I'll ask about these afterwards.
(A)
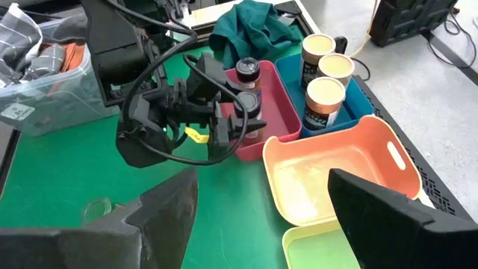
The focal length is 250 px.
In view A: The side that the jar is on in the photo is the right.
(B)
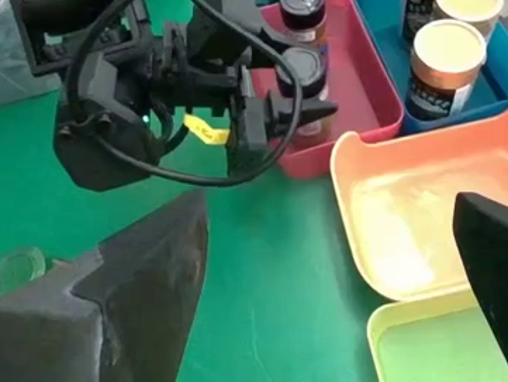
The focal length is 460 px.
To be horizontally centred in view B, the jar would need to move left.
